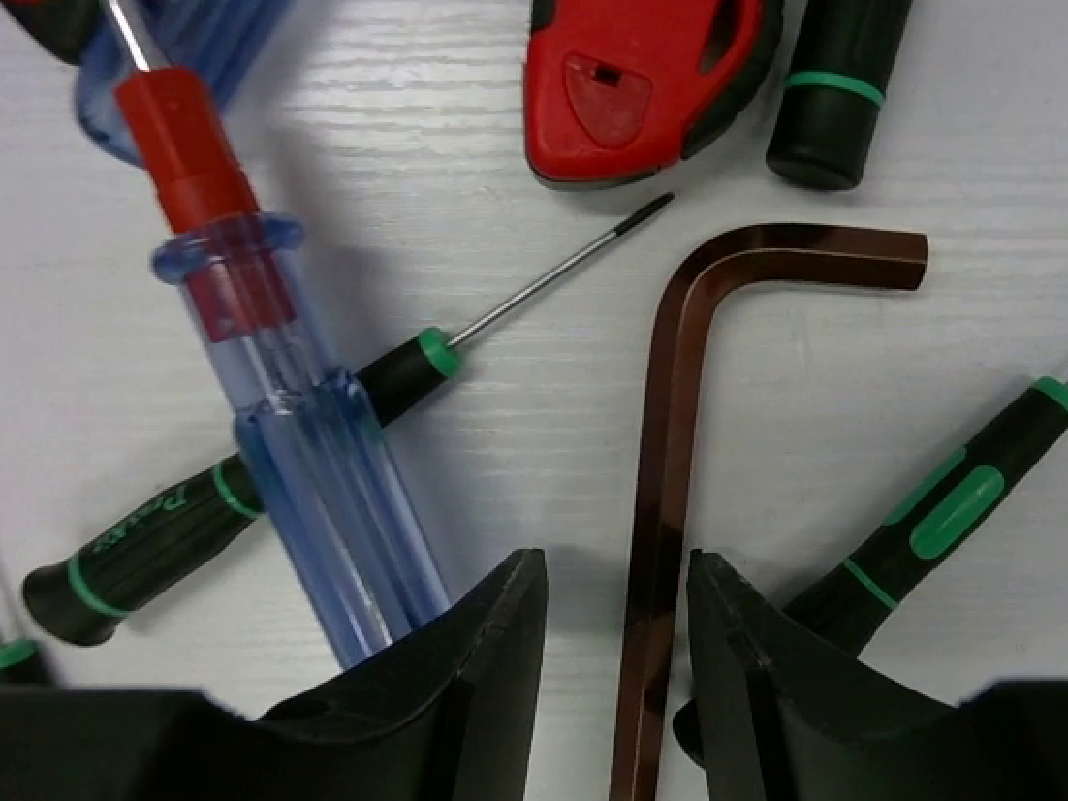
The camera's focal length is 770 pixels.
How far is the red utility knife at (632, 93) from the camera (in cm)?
12.2
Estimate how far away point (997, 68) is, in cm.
13.0
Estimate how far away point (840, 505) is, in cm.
15.0
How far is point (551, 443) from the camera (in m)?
0.150
